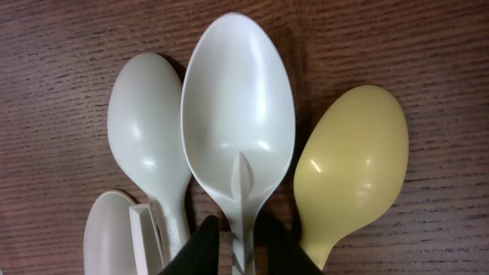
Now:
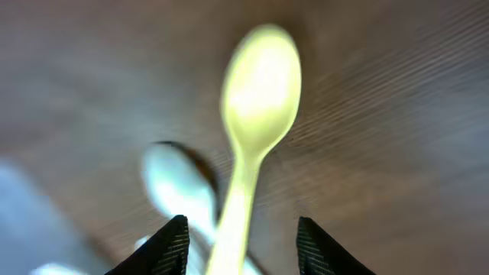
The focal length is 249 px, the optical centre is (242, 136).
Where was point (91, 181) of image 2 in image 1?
[10, 78]
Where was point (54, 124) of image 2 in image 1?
out of view
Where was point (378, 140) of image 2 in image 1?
[455, 157]
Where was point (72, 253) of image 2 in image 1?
out of view
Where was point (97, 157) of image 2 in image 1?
[37, 44]
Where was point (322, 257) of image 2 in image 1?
on the gripper
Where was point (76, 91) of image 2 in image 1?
out of view
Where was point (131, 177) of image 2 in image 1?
[76, 93]
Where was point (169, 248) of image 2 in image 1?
on the gripper
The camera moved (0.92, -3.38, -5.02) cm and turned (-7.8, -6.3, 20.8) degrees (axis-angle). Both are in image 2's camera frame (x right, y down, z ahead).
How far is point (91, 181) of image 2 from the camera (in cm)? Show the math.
In image 1: (10, 78)
Lens distortion: small
Corrected for the turn = (10, 78) rotated by (7.8, 6.3, -20.8) degrees = (42, 126)
Shift in y = 126 − 181 = -55 px
Pixels from centre = 126 − 136 = -10 px
Depth = (focal length × move down − pixels from centre × move ahead) / shift = (249 × (-3.38) − (-10) × (-5.02)) / (-55) = (-841.62 − 50.2) / (-55) = -891.82 / (-55) = 16.2 cm
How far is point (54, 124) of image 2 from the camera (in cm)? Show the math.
In image 1: out of view, so can't triangulate
Depth by eye ≈ 14.9 cm
